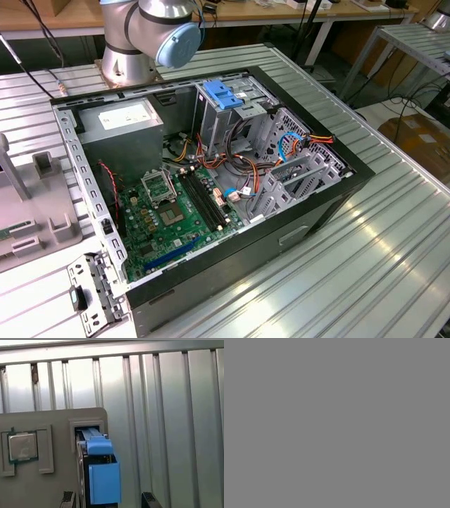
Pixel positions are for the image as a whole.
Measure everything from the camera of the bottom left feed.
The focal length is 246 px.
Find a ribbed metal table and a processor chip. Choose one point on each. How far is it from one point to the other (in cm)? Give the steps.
Ribbed metal table: pixel (193, 442), depth ≈ 32.8 cm
Processor chip: pixel (22, 446), depth ≈ 29.6 cm
Offset across the image ≈ 22.0 cm
Depth offset = 32.8 - 29.6 = 3.2 cm
Distance = sqrt(offset across the image^2 + depth offset^2) = sqrt(22.0^2 + 3.2^2) = 22.2 cm
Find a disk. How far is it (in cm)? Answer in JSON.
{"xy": [103, 481], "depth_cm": 15.9}
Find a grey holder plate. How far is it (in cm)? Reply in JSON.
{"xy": [57, 488], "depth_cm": 30.8}
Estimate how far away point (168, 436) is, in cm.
32.6
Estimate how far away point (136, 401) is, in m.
0.323
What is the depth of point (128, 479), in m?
0.324
